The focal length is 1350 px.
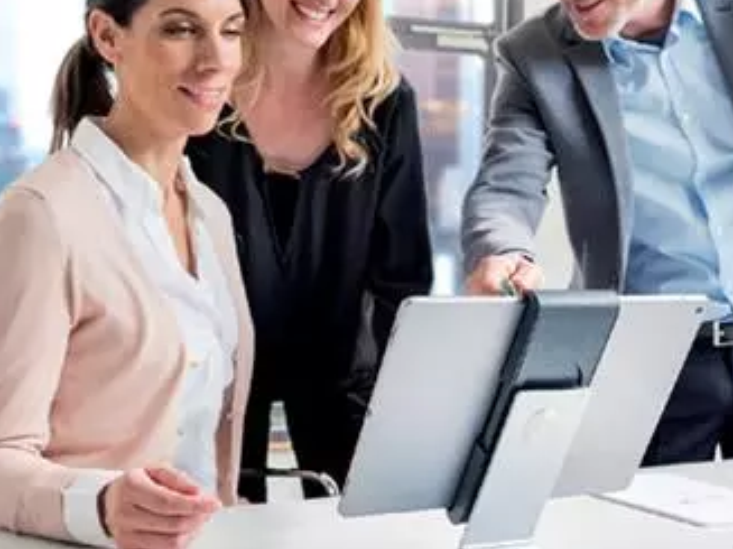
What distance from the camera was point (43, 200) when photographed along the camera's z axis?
4.56ft

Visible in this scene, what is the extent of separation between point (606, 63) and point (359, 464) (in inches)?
41.4

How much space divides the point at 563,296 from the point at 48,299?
1.82 feet

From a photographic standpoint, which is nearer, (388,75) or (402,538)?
(402,538)

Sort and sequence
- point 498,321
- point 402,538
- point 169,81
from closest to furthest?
point 498,321, point 402,538, point 169,81

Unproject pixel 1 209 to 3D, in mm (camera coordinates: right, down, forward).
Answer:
(-374, -67, 1390)

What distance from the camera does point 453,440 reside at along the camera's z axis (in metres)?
1.06

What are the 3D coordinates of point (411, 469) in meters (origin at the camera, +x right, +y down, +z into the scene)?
(0.04, 0.15, 1.05)

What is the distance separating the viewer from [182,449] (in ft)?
4.95

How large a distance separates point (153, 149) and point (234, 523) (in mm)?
497

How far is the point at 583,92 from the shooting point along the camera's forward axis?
6.29ft

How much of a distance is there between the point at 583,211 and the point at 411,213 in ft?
0.83

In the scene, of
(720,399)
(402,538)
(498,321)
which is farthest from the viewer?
(720,399)

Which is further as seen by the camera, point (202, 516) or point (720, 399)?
point (720, 399)

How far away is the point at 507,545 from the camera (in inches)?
43.8

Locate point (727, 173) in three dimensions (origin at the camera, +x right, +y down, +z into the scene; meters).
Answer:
(0.51, -0.14, 1.89)

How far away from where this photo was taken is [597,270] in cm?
195

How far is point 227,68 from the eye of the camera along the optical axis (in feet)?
5.05

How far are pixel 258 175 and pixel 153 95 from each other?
360mm

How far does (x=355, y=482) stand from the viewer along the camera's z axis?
40.7 inches

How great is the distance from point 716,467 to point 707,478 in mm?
69

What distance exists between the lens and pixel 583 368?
1.06m

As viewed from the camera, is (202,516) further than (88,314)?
No
